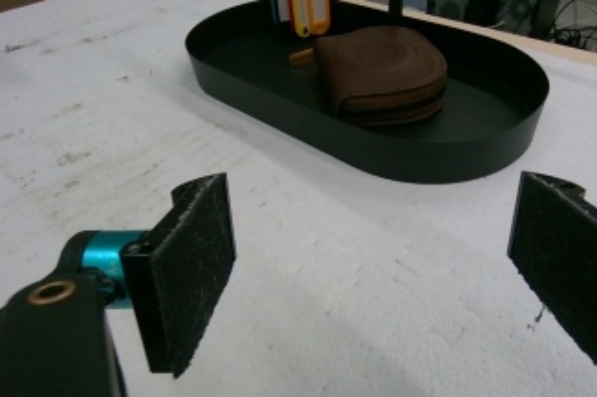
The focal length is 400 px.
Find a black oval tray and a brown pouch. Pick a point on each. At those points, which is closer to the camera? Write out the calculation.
Black oval tray: pixel (453, 149), depth ≈ 21.3 cm
Brown pouch: pixel (379, 63), depth ≈ 27.9 cm
Depths: 21.3 < 27.9
Closer to the camera: black oval tray
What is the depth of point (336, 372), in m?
0.157
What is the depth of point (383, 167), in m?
0.232
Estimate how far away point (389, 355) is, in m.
0.161
